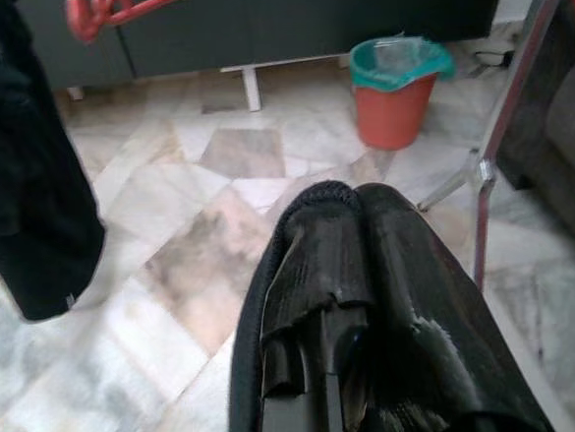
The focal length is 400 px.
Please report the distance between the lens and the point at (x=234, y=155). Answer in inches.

49.8 in.

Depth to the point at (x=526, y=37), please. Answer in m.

Looks like 0.513 m.

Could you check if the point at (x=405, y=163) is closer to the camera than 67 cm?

No

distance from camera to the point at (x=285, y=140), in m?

It's 1.298 m away.

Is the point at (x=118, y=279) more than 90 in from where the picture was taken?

No

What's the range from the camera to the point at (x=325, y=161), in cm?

Roughly 120.9 cm.

